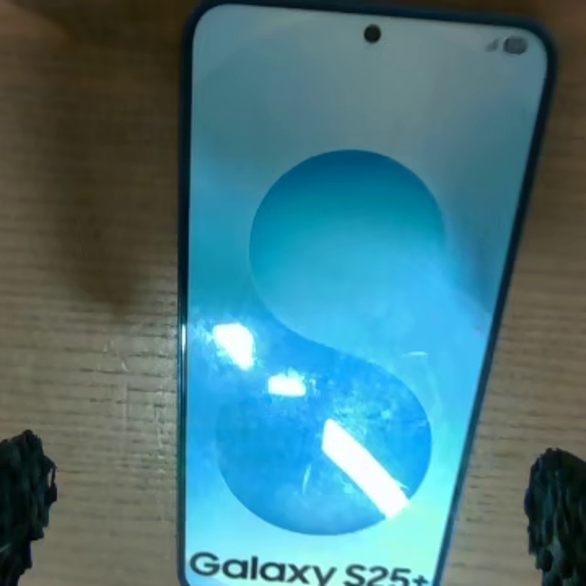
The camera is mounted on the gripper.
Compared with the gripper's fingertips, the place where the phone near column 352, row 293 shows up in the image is higher.
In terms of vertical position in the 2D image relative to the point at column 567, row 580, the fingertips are further up.
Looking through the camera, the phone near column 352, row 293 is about 12.2 centimeters away.
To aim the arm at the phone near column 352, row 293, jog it 1.5 centimeters right and 1.8 centimeters up.
